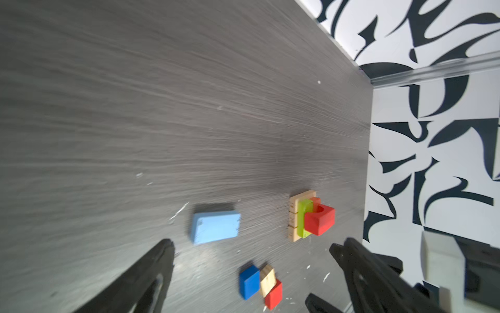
What direction, left or right, puts the gripper in line with the tan cube near <268, 276>? Answer: Should be right.
Compute the distance from the fingertips to the red arch block near <318, 221>. Report lengths in meters. Answer: Roughly 0.236 m.
image from the wrist: is it up or down to get on the blue cube near <250, 276> Answer: Go down.
Are my finger tips less than 0.25 m off from the light blue block near <216, 226>? Yes or no? Answer: Yes
How far should I advance the hand so its fingertips are level with the tan cube near <268, 276>? Report lengths in meters. Answer: I'd say 0.103 m.
What's the depth to the blue cube near <250, 276>? Report lengths in meters. Answer: 0.252 m.
teleop check: sideways distance from claw to the blue cube near <250, 276>? Report lengths in meters. Answer: Something like 0.006 m to the left.
